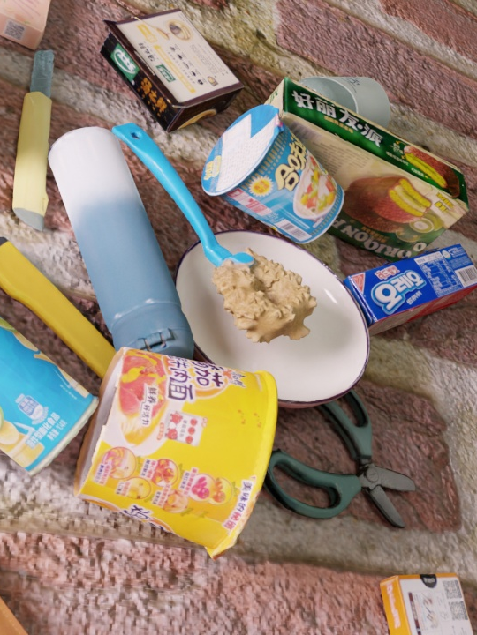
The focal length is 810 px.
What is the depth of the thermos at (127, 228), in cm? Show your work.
Edges: (77, 128), (157, 352)
Physical span parallel to the image plane ~ 19.5 cm
Span in the image = sqrt((157 - 77)**2 + (352 - 128)**2) = 238 px
Depth = focal length * physical span / span in the image = 810 * 19.5 / 238 = 66.4 cm
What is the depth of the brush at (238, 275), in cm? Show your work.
Edges: (133, 123), (276, 338)
Physical span parallel to the image plane ~ 22.3 cm
Span in the image = sqrt((276 - 133)**2 + (338 - 123)**2) = 258 px
Depth = focal length * physical span / span in the image = 810 * 22.3 / 258 = 70.0 cm
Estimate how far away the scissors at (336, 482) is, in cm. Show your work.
Edges: (264, 485), (415, 485)
Physical span parallel to the image plane ~ 13.7 cm
Span in the image = 415 - 264 = 151 px
Depth = focal length * physical span / span in the image = 810 * 13.7 / 151 = 73.5 cm
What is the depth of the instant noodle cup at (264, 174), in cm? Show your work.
Edges: (219, 138), (342, 206)
Physical span parallel to the image plane ~ 13.1 cm
Span in the image = sqrt((342 - 219)**2 + (206 - 138)**2) = 141 px
Depth = focal length * physical span / span in the image = 810 * 13.1 / 141 = 75.3 cm
